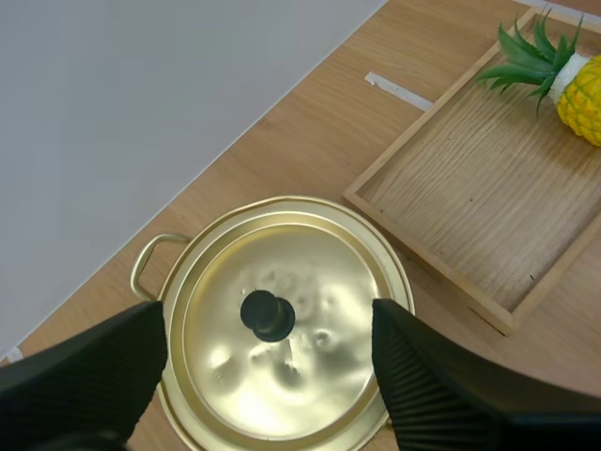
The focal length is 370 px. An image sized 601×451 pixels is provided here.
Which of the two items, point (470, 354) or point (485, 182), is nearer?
point (470, 354)

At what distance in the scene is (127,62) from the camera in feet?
0.88

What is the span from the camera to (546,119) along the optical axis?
30.5cm

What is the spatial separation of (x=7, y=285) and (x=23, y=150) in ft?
0.42

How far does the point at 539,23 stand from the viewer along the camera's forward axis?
290 mm

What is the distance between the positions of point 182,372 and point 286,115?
270 mm

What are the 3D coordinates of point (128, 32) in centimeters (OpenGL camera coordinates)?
(-12.7, 13.6, -25.6)

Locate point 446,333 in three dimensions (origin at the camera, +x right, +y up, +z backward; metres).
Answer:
(0.102, -0.079, -0.265)

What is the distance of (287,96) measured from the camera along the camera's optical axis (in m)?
0.40

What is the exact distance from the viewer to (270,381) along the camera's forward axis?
21.1 centimetres

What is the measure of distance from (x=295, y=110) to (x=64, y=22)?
0.21m

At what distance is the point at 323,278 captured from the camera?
0.23 metres

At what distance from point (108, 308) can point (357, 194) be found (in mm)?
257

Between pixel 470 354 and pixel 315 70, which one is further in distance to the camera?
pixel 315 70

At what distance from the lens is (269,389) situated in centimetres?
21.0

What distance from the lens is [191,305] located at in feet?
0.81

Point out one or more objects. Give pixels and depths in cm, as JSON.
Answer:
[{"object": "black knob", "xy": [267, 314], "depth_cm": 20.1}]

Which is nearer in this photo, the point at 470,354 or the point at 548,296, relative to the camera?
the point at 470,354
